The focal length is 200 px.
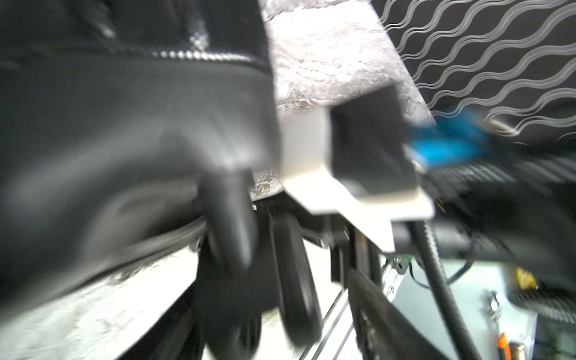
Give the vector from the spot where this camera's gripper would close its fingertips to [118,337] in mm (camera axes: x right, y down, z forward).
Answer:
(-162, 100, 101)

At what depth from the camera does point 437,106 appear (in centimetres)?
52.1

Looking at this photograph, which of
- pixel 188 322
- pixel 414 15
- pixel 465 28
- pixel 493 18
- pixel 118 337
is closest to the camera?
pixel 188 322

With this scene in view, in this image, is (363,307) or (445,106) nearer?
(363,307)

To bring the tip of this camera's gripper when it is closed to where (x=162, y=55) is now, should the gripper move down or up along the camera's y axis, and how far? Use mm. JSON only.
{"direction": "up", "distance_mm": 75}

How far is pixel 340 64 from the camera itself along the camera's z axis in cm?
38.6

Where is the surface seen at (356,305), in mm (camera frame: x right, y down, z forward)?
(30, 52, 84)

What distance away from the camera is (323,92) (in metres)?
0.36

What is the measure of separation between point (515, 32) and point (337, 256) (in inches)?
21.43

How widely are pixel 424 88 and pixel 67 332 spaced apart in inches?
29.14

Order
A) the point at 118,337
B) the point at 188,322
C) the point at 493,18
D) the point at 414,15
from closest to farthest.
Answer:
the point at 188,322 < the point at 118,337 < the point at 493,18 < the point at 414,15

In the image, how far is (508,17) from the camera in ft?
1.24

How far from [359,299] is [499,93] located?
588mm

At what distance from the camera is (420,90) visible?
0.53m

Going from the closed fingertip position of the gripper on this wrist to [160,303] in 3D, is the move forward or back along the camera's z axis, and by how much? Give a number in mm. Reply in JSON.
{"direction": "forward", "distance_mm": 119}

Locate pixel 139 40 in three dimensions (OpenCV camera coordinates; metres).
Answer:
(-0.032, -0.027, 0.044)

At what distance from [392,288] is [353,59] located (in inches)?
16.36

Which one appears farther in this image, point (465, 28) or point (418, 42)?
point (418, 42)

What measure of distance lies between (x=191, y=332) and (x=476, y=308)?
2.191 ft

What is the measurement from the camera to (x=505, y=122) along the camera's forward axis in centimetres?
43.7

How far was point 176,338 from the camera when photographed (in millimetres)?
60

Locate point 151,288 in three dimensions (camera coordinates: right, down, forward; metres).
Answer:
(-0.141, 0.114, 0.213)

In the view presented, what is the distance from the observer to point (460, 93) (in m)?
0.48

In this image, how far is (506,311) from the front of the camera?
0.51 meters

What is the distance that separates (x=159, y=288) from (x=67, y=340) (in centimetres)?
7.4

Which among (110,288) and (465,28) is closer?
(110,288)

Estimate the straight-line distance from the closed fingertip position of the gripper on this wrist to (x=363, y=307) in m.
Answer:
0.04
